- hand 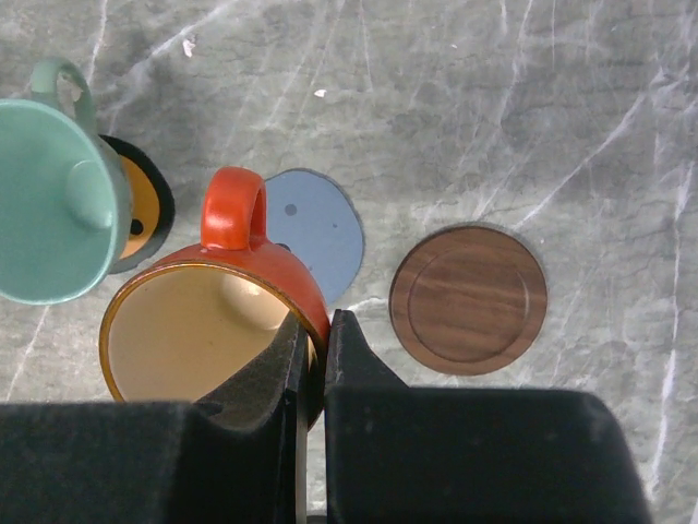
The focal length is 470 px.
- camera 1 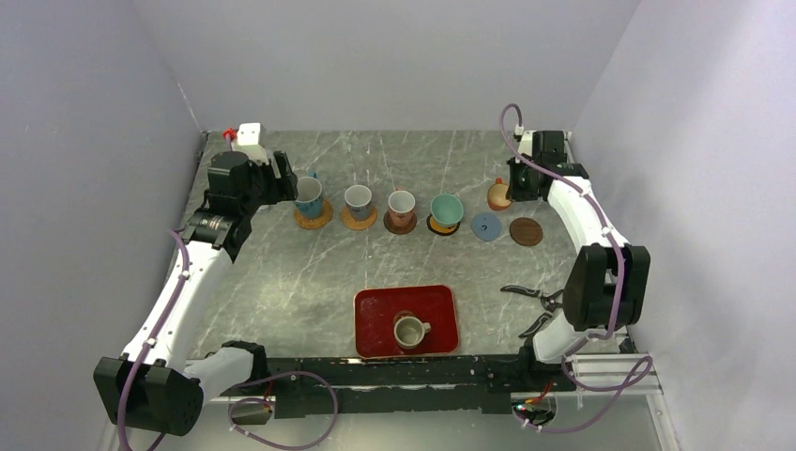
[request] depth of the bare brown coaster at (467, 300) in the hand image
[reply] roughly 275 mm
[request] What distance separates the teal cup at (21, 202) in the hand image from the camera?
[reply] roughly 246 mm
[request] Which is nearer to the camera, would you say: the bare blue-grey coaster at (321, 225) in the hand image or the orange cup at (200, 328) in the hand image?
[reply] the orange cup
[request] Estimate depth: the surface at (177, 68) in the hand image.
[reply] roughly 260 mm
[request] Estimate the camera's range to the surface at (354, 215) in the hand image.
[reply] roughly 272 mm
